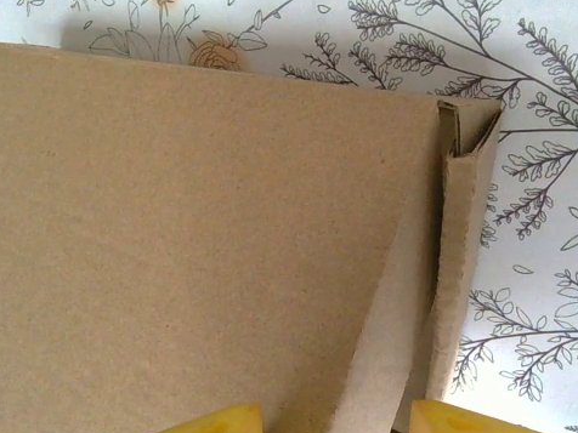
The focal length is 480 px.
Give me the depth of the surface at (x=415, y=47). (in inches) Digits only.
5.2

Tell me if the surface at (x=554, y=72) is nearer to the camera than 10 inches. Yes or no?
yes

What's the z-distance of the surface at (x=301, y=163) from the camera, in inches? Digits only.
4.3

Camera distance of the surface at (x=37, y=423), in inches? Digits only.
5.2

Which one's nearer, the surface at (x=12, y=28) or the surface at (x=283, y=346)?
surface at (x=283, y=346)

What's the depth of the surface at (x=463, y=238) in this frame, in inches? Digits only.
4.3

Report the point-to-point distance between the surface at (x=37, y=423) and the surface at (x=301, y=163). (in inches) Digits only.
4.0

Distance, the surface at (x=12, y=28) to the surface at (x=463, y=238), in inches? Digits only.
9.5

